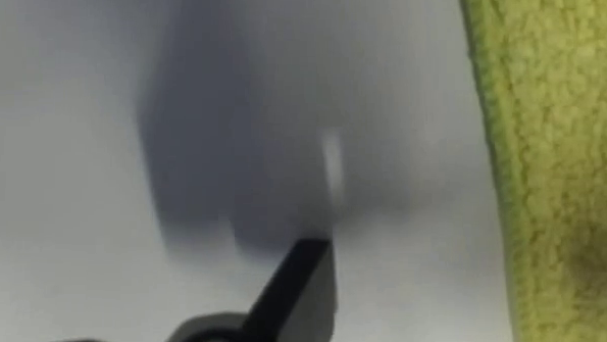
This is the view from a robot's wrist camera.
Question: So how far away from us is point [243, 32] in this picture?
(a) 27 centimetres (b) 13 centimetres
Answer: b

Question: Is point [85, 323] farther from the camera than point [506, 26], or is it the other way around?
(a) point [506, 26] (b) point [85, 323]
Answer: b

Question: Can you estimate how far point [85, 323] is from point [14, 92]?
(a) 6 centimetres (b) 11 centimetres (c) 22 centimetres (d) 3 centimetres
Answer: a

